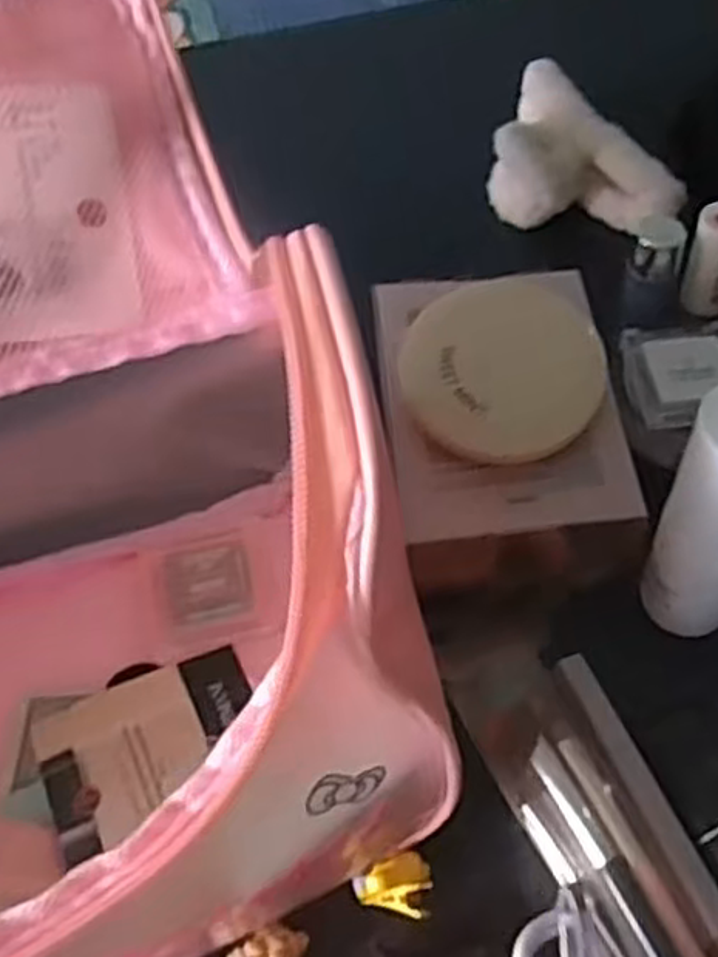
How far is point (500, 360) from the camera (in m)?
0.347
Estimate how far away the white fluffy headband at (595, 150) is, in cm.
47.0
